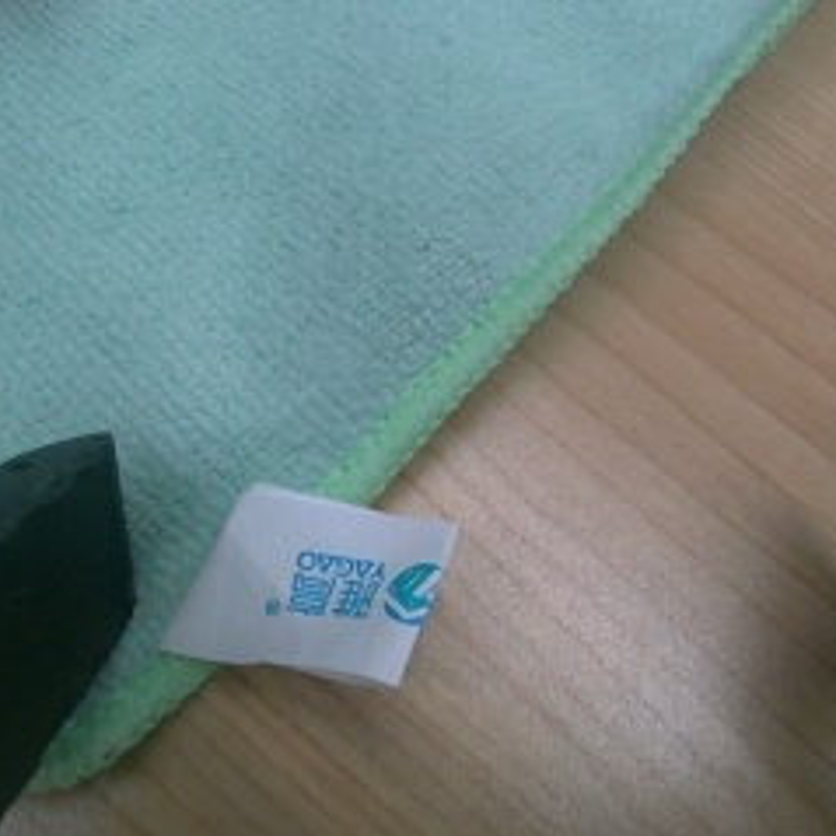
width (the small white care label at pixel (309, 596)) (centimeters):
3
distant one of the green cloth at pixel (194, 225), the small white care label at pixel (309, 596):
green cloth
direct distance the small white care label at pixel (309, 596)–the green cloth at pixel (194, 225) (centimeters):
6
